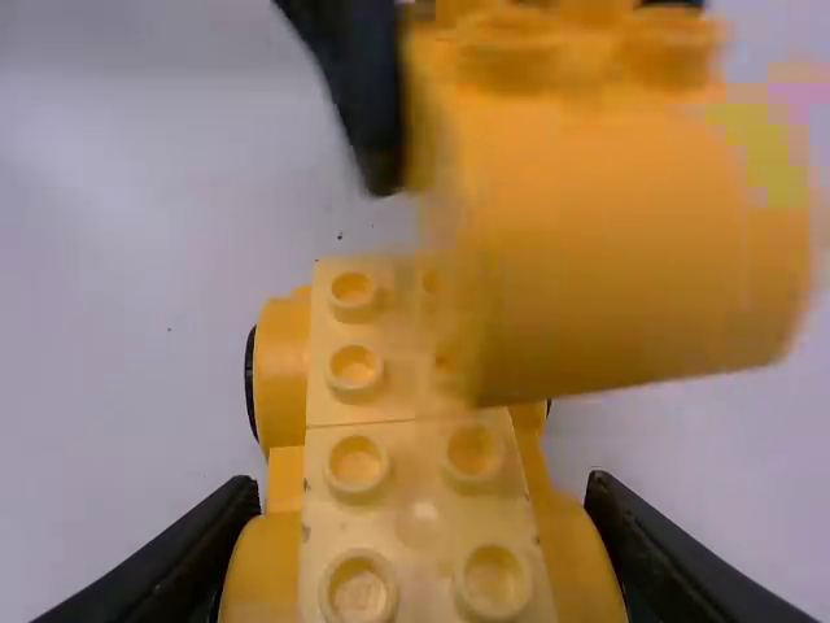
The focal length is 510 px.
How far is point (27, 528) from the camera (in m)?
0.104
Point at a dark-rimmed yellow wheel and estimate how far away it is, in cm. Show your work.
Pixel: (279, 371)
Endpoints: (272, 447), (278, 299)
Span in the image = √((278 - 272)² + (447 - 299)²) = 148 px
True span ≈ 2.6 cm
Distance from the camera = focal length · true span / span in the image = 510 · 2.6 / 148 = 9.0 cm
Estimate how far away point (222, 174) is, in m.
0.179
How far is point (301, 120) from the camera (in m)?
0.202
